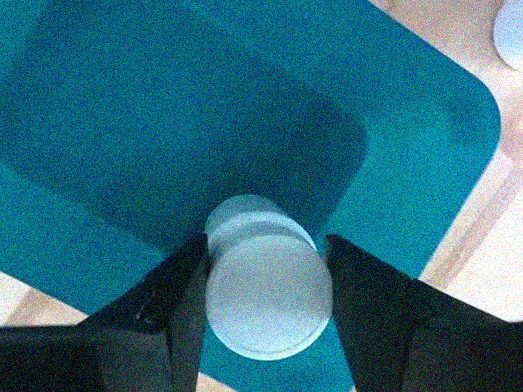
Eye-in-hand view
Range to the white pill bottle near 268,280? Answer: 9.5 centimetres
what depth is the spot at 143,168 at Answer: 16.6 centimetres
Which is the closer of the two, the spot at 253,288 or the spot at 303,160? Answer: the spot at 253,288
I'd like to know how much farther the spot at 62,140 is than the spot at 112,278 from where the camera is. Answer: 2.3 centimetres
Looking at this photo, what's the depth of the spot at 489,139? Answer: 12.1 centimetres
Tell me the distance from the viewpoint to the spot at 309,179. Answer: 18.1 centimetres
